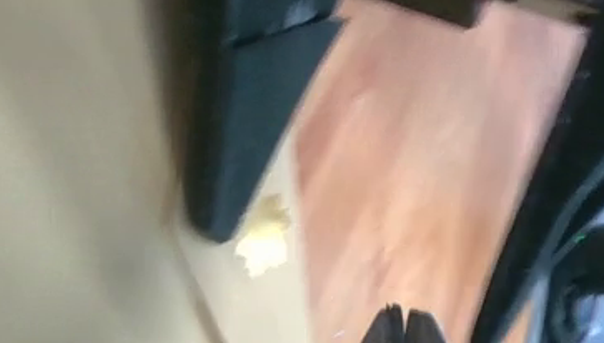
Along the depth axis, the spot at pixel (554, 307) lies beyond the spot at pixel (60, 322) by 15.3 inches.
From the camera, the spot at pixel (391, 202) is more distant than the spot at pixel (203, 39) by 4.9 inches.
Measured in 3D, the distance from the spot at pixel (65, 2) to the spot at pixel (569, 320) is 20.4 inches.
